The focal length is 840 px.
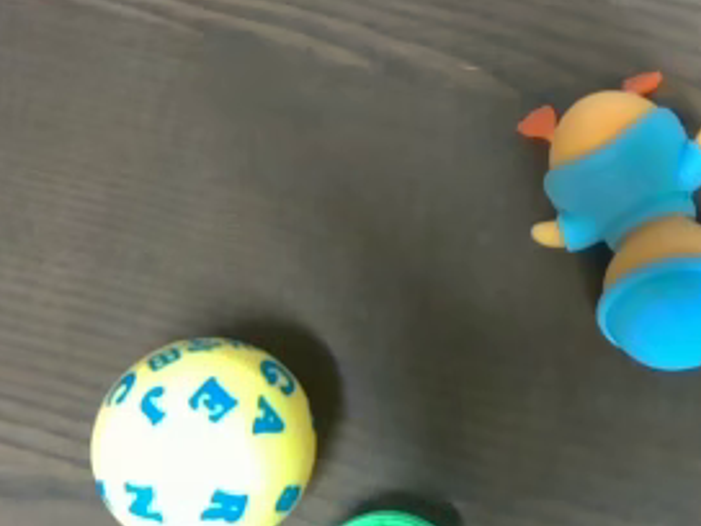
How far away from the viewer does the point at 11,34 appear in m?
0.379

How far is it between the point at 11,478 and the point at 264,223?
4.86 inches

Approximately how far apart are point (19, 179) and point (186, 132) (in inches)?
2.52

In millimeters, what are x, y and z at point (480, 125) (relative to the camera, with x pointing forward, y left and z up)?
(338, -53, 56)

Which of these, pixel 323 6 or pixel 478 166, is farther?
pixel 323 6

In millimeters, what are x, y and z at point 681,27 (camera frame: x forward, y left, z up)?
(341, -141, 102)

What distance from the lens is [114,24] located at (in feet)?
1.231

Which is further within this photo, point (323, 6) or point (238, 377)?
point (323, 6)

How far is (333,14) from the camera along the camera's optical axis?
0.364m

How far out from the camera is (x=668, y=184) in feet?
0.905

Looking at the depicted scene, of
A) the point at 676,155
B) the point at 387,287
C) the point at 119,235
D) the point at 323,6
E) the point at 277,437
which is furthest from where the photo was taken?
the point at 323,6

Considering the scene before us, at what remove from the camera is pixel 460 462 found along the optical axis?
294mm

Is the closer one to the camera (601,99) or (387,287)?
(601,99)

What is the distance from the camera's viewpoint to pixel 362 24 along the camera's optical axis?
0.361 m

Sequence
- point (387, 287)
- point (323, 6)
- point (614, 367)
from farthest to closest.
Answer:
1. point (323, 6)
2. point (387, 287)
3. point (614, 367)

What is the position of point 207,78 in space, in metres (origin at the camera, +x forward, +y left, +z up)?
(0.361, 0.054, 0.074)

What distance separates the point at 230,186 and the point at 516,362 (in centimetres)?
13.0

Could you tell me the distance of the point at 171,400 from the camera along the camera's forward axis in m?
0.252

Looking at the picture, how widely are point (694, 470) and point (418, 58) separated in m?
0.198

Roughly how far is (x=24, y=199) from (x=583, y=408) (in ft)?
0.739

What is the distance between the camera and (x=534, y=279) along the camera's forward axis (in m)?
0.313

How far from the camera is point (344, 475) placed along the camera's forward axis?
299mm

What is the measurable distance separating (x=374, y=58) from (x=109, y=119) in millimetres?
107
